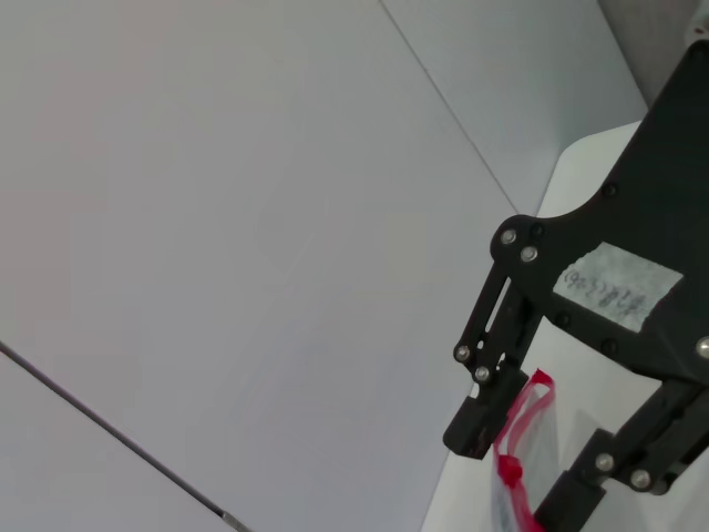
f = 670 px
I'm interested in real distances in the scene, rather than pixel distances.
The vector from point [281, 91] to point [17, 140] has a length of 18.7 centimetres.
Point [149, 438] is at a depth of 35.7 centimetres.
Seen from the camera, point [348, 384] lies further off than point [101, 22] by about 9.8 centimetres.
A straight line from point [119, 85] to point [348, 384] would be 24.1 centimetres long.
The distance from the camera to point [17, 140] is 33.1 centimetres.
The distance from the camera to point [281, 91] is 46.6 centimetres.
